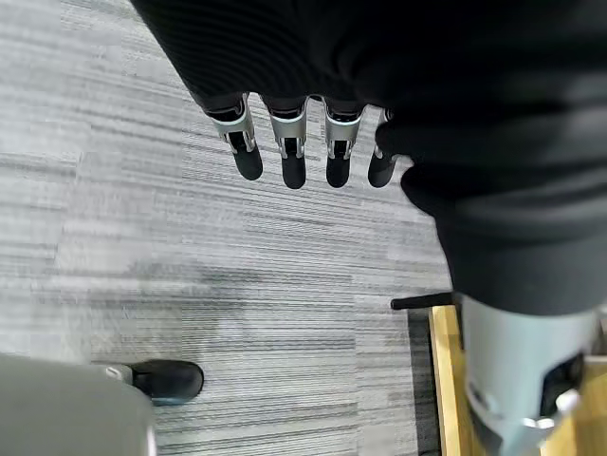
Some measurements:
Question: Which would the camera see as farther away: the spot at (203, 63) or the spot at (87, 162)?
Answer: spot at (87, 162)

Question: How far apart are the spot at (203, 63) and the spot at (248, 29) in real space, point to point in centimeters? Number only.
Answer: 2.0

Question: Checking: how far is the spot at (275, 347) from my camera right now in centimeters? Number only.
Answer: 54.2

